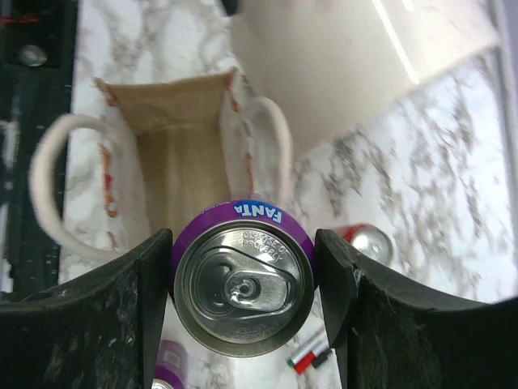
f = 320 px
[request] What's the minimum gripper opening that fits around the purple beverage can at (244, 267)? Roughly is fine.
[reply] 5 cm
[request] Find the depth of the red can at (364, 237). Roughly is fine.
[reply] 36 cm
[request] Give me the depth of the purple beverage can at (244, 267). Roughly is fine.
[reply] 12 cm
